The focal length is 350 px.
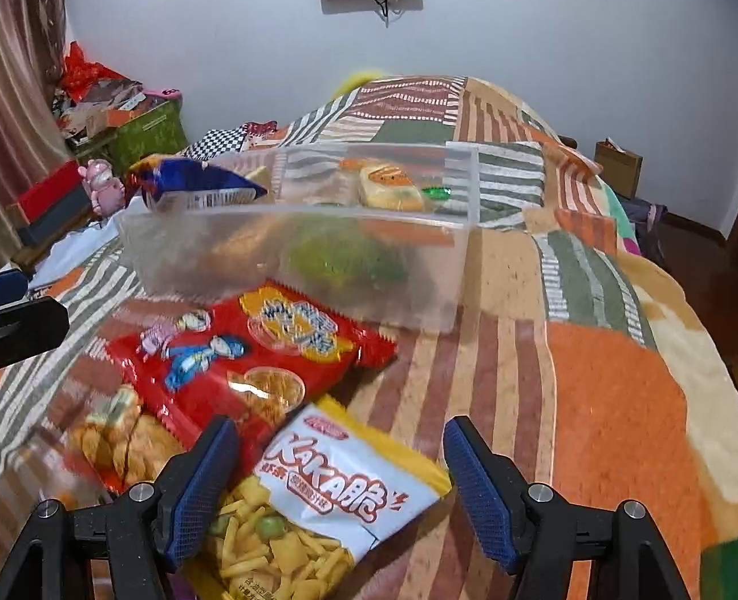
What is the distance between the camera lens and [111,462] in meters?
0.104

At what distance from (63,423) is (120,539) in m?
0.195

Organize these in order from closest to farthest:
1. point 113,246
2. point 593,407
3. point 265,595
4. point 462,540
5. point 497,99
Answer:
point 265,595 → point 462,540 → point 593,407 → point 113,246 → point 497,99

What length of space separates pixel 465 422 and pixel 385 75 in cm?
158.8

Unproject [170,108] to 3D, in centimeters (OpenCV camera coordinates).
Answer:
(-98.0, -102.1, 140.7)

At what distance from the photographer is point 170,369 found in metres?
0.125

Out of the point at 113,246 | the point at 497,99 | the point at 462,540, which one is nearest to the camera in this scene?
the point at 462,540

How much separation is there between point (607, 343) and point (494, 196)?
0.214 metres

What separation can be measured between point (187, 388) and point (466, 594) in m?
0.135

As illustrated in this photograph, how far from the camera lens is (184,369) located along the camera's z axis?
0.411 feet

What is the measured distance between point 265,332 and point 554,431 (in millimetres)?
148

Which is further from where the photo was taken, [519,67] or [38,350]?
[519,67]

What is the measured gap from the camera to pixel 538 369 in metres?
0.175

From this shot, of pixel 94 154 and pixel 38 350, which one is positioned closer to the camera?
pixel 38 350

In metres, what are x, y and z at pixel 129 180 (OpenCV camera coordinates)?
(-0.168, -0.091, 0.201)

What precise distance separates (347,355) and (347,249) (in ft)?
0.186

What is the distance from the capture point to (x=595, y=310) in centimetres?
21.0

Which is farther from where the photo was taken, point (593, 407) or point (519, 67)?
point (519, 67)

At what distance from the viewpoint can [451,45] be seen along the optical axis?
3.828 feet

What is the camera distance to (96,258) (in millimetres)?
325

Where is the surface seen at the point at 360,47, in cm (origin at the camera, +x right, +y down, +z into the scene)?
(-1.0, -109.7, 123.8)

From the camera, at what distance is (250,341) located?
0.491 feet

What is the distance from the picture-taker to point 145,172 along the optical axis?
191 millimetres
